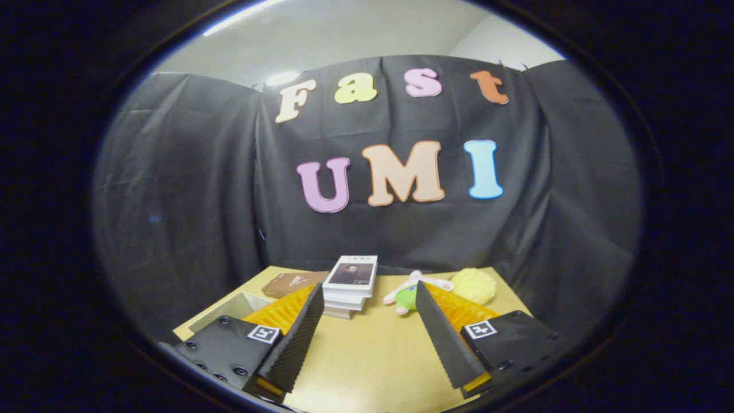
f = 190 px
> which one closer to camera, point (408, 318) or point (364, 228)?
Point (408, 318)
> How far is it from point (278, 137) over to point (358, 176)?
About 0.599 metres
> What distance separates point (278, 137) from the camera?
About 0.956 metres
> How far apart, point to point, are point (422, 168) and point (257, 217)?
About 0.995 metres
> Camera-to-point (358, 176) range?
About 0.892 metres
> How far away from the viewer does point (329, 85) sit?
About 0.815 metres
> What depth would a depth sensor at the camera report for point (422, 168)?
About 0.802 metres
